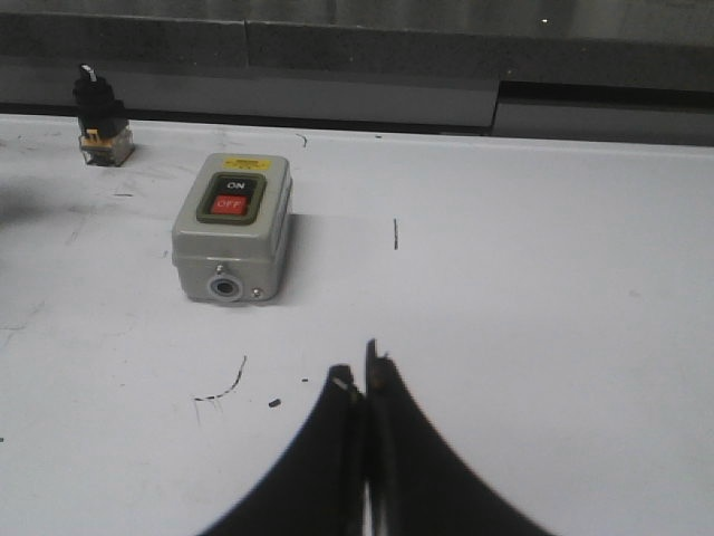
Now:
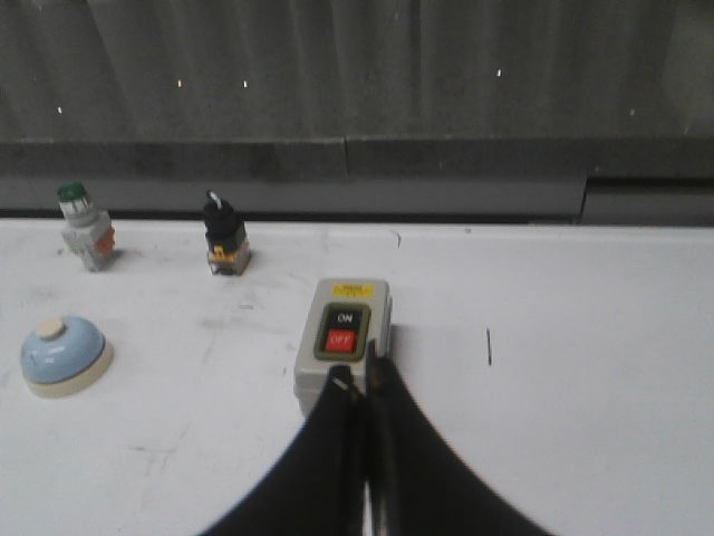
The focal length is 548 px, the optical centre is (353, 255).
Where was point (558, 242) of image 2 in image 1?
[467, 151]
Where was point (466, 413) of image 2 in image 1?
[369, 292]
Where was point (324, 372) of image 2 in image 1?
[208, 231]
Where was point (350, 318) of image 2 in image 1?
[242, 186]
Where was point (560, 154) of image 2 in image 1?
[473, 52]
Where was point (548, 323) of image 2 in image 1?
[456, 216]
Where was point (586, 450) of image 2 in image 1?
[490, 322]
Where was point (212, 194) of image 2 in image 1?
[86, 67]
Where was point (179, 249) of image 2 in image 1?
[47, 141]
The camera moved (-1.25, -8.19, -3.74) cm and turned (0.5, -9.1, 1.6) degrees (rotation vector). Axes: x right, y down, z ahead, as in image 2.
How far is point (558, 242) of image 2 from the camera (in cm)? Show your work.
In image 1: (467, 151)
Lens distortion: small
With the camera's turn undone = (467, 151) rotated by (-0.5, 9.1, -1.6) degrees = (558, 147)
Parallax in y = 147 − 242 = -95 px
Pixels from centre = 147 − 255 = -108 px
Depth = (focal length × move down − pixels from centre × move ahead) ÷ parallax = (548 × (-8.19) − (-108) × (-3.74)) ÷ (-95) = (-4488.12 − 403.92) ÷ (-95) = -4892.04 ÷ (-95) = 51.5 cm
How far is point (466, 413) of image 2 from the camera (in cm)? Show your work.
In image 1: (369, 292)
Lens distortion: small
With the camera's turn undone = (369, 292) rotated by (-0.5, 9.1, -1.6) degrees = (458, 296)
Parallax in y = 296 − 413 = -117 px
Pixels from centre = 296 − 255 = 41 px
Depth = (focal length × move down − pixels from centre × move ahead) ÷ parallax = (548 × (-8.19) − 41 × (-3.74)) ÷ (-117) = (-4488.12 − (-153.34)) ÷ (-117) = -4334.78 ÷ (-117) = 37.0 cm
